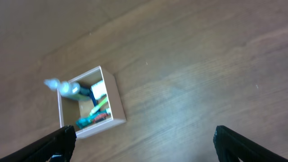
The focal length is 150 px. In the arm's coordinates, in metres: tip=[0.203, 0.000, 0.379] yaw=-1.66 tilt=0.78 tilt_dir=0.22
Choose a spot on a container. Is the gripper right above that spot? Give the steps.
Container: pixel (117, 106)
Spot straight below the gripper: (179, 128)
Offset right in the image ≈ -0.197 m
Offset up in the image ≈ 0.071 m
Image right, in the arm's axes = (cos(yaw), sin(yaw)) = (cos(-1.66), sin(-1.66)) = (-0.089, -0.996)
Image up, in the arm's axes = (-sin(yaw), cos(yaw)) = (0.996, -0.089)
Move = offset right · image right + offset up · image up = -0.197 · (-0.089, -0.996) + 0.071 · (0.996, -0.089) = (0.088, 0.190) m
Target = tip + move = (0.203, 0.000) + (0.088, 0.190) = (0.291, 0.190) m
Length of the move = √(0.088² + 0.190²) = 0.209 m
Lined up (within 0.02 m)? 0.209 ≥ 0.02, so no
